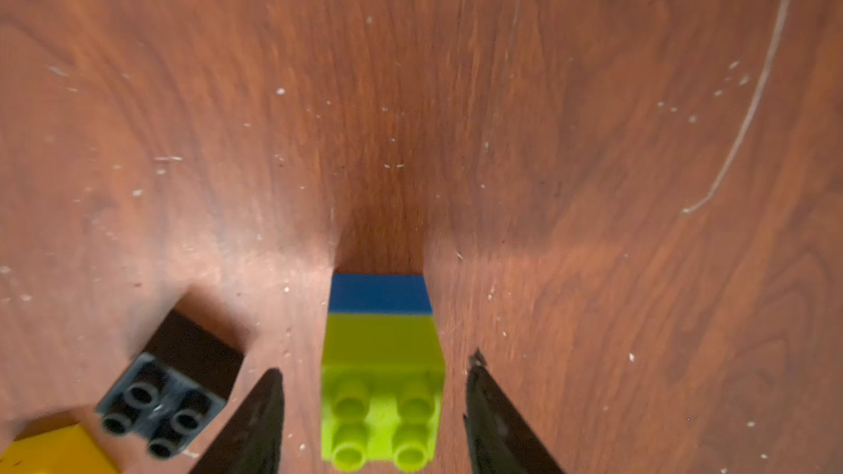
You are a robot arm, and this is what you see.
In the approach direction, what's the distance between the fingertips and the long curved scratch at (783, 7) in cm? 4.6 cm
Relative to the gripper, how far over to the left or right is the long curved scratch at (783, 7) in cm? Right 10.9 cm
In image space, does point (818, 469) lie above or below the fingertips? Below
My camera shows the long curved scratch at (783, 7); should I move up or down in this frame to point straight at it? Up
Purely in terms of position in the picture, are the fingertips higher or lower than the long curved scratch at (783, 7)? Lower
